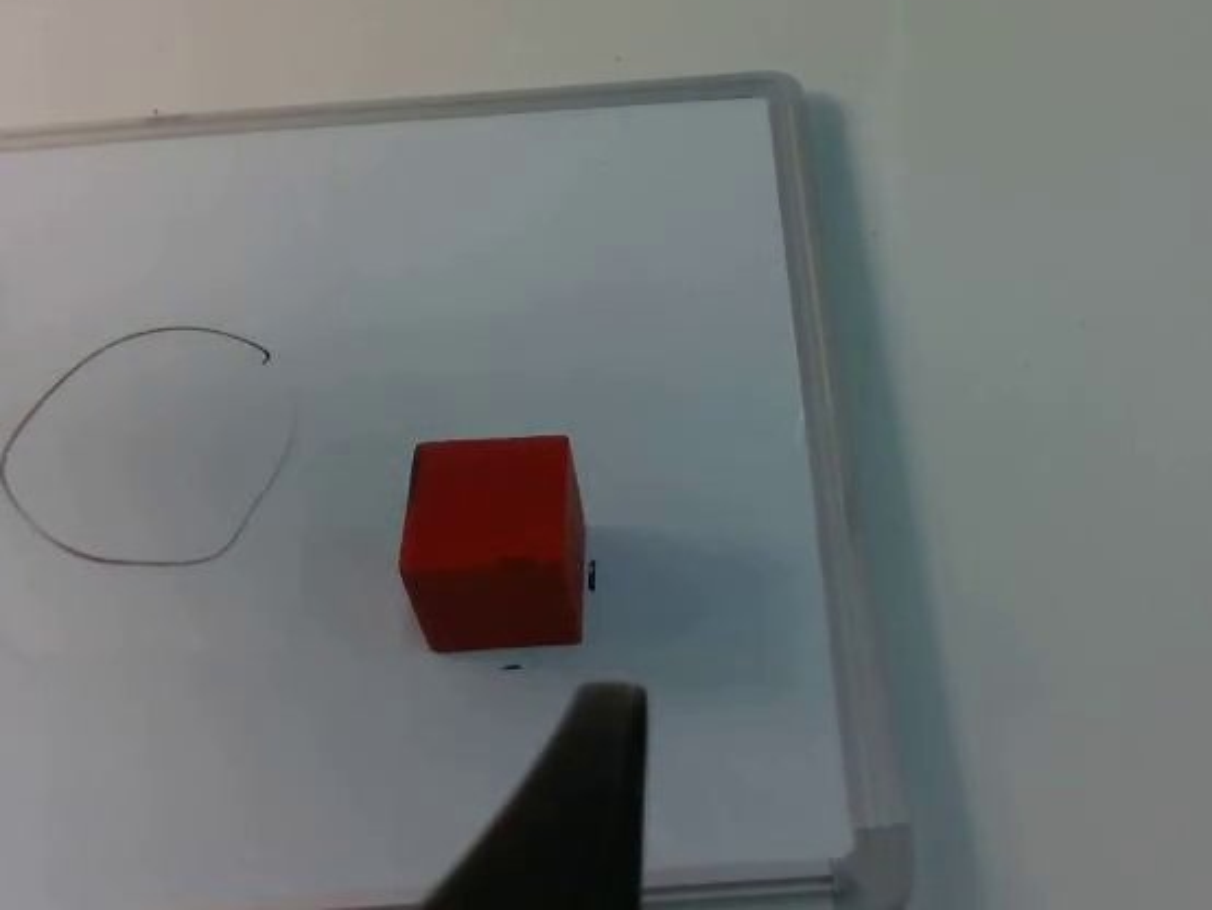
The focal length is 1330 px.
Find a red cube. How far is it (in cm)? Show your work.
Pixel: (495, 537)
Opposite edges: (486, 440), (497, 648)
Size in pixels = √((497 − 486)² + (648 − 440)²) = 208 px
Actual size ≈ 6.7 cm
Depth = focal length × actual size / size in pixels = 1330 × 6.7 / 208 = 42.8 cm
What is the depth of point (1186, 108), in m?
0.607
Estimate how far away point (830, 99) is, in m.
0.629
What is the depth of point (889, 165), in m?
0.595
